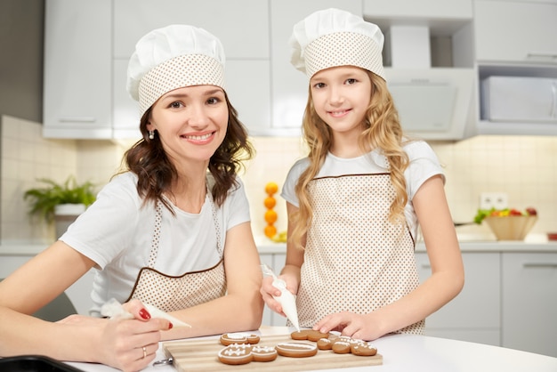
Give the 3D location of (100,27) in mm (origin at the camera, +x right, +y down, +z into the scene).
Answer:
(-1004, -898, 3154)

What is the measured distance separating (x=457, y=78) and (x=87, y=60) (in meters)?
2.12

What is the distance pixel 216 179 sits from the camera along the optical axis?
4.79 feet

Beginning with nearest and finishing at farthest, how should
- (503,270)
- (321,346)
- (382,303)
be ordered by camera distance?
(321,346)
(382,303)
(503,270)

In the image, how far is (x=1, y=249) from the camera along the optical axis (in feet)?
8.77

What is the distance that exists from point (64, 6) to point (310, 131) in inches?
86.8

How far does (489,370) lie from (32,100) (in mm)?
2956

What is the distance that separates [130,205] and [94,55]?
2220mm

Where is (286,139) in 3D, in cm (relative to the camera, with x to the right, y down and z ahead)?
(5, -29, 346)

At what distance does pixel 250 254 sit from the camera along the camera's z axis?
4.51 feet

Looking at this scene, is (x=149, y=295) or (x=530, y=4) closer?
(x=149, y=295)

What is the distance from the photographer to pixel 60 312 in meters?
1.31

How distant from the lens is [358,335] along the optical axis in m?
1.05

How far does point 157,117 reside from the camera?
1.29m

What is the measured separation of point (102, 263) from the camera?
1125mm

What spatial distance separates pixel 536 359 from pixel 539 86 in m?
2.77

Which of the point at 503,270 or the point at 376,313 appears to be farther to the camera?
the point at 503,270

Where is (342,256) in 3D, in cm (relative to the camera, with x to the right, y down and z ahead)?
(16, 18, 142)

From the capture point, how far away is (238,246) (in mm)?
1379

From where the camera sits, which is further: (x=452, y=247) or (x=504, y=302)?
(x=504, y=302)

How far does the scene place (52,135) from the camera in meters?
3.11

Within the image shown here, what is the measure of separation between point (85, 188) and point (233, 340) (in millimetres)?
2460

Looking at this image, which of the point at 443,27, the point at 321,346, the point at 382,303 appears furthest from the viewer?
the point at 443,27
